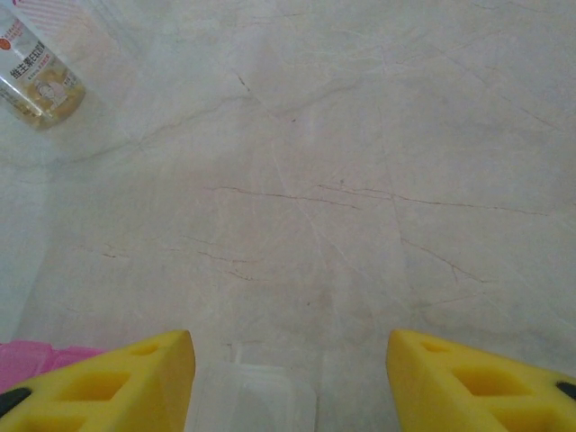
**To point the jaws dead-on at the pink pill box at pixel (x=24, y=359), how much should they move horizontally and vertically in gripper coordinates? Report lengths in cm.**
Move 11.0 centimeters to the left and 4.5 centimeters down.

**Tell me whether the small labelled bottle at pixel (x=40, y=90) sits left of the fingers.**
yep

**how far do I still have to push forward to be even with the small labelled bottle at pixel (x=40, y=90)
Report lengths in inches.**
About 7.1 inches along the axis.

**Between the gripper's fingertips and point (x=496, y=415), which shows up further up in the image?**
The gripper's fingertips are further up in the image.

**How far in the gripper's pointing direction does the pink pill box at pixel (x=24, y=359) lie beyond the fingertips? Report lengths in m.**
Roughly 0.037 meters.

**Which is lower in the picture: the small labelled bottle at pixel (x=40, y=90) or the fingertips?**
The fingertips are lower in the picture.

